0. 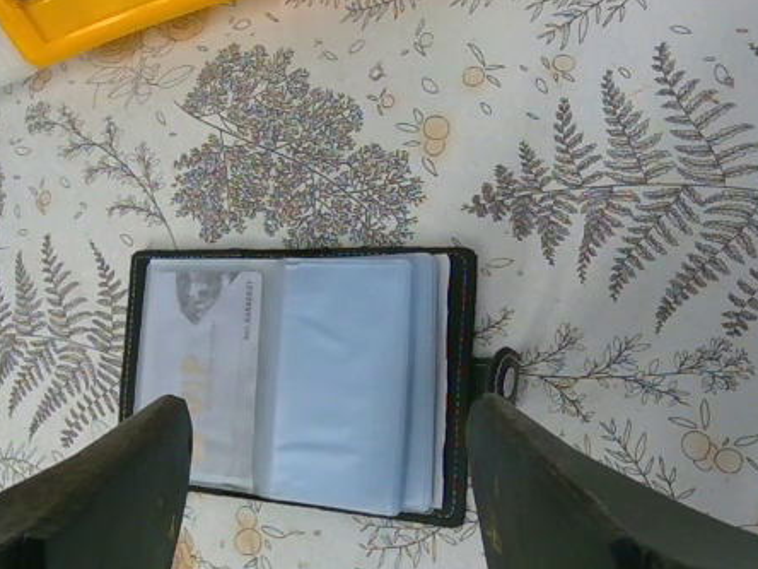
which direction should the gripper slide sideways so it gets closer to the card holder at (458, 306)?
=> Right
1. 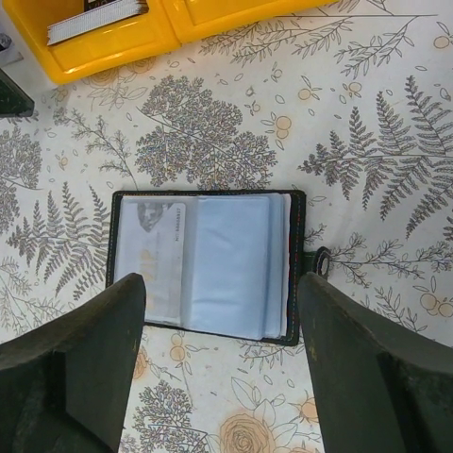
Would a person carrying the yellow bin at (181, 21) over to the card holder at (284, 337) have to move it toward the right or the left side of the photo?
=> Right
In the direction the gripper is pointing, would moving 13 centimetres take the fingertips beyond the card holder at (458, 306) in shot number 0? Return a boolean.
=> True
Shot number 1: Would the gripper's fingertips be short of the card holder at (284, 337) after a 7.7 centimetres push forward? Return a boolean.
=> False
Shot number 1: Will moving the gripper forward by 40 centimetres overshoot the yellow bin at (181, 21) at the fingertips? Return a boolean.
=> True
